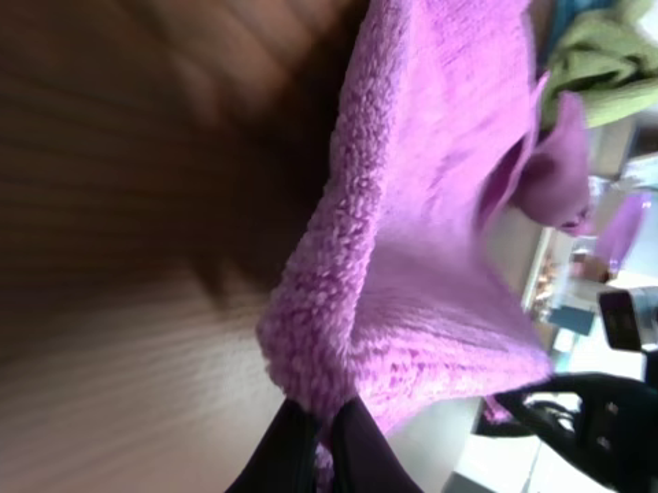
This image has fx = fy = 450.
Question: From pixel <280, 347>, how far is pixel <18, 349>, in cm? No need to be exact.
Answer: about 5 cm

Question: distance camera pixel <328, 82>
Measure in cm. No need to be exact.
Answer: about 14 cm

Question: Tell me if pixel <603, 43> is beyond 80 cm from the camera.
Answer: no

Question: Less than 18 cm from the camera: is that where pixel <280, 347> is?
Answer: yes

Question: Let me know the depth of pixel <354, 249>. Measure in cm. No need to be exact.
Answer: about 11 cm

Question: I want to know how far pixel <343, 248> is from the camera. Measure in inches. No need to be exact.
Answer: about 4 in

